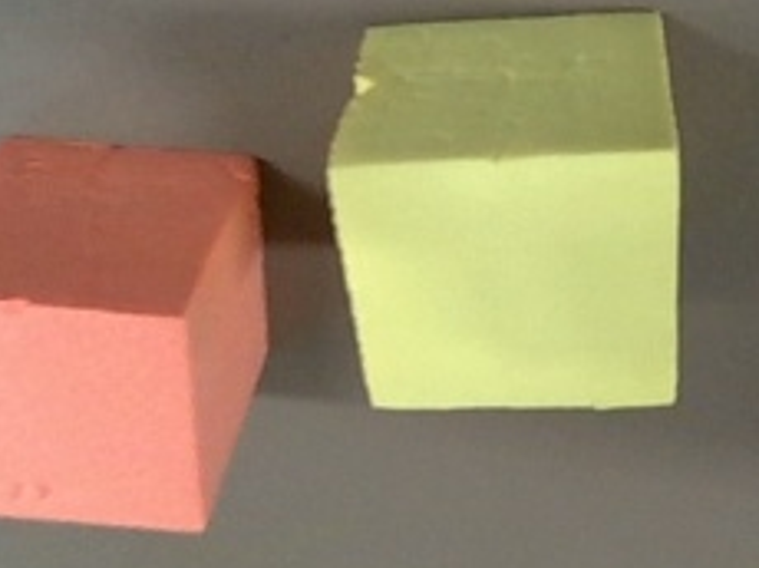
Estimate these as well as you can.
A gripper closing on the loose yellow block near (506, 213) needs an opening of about 6.2 cm.
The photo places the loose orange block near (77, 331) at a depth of 24.6 cm.
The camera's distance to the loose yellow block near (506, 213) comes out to 23.1 cm.
